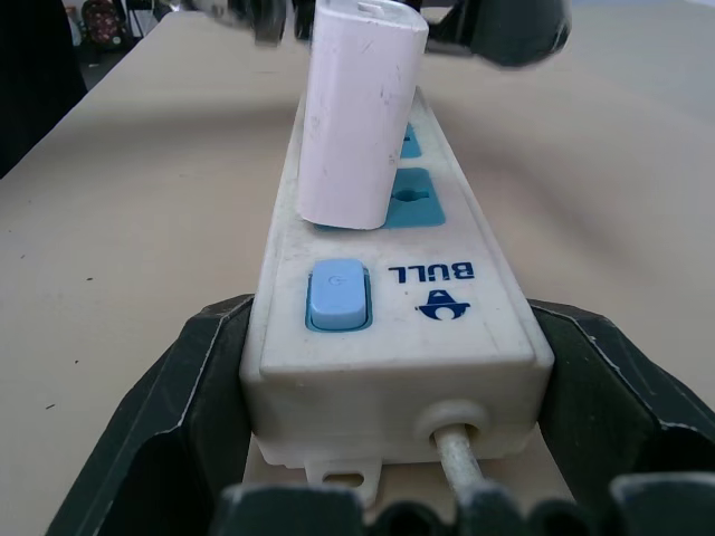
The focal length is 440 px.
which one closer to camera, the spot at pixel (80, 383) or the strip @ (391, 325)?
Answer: The strip @ (391, 325).
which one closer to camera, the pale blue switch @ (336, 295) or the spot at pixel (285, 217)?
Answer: The pale blue switch @ (336, 295).
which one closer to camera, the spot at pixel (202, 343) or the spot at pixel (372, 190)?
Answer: The spot at pixel (202, 343).
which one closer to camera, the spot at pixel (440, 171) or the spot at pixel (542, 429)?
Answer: The spot at pixel (542, 429).
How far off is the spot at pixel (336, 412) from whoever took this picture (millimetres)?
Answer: Approximately 81 mm.
